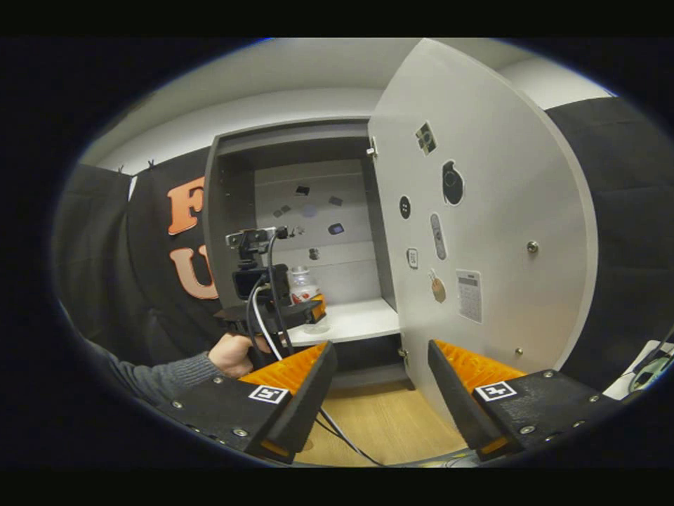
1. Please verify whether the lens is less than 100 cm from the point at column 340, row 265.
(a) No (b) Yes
(b)
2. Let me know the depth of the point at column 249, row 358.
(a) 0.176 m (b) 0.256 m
(b)
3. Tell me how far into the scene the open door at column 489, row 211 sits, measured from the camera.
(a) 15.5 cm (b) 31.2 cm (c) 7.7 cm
(a)
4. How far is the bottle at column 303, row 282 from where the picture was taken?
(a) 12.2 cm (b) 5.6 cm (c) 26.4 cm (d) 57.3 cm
(d)
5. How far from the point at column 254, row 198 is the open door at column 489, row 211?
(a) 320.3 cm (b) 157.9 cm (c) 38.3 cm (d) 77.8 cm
(d)
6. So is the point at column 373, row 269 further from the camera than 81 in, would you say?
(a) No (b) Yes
(a)
